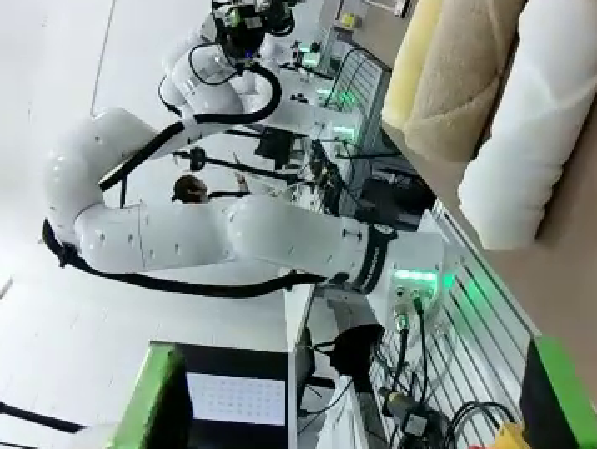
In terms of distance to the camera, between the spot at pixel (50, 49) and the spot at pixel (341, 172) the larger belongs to the spot at pixel (50, 49).
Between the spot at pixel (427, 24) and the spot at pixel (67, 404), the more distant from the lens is the spot at pixel (67, 404).
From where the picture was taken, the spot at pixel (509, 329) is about 0.8 metres away.
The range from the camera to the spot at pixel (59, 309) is 3.7 metres.
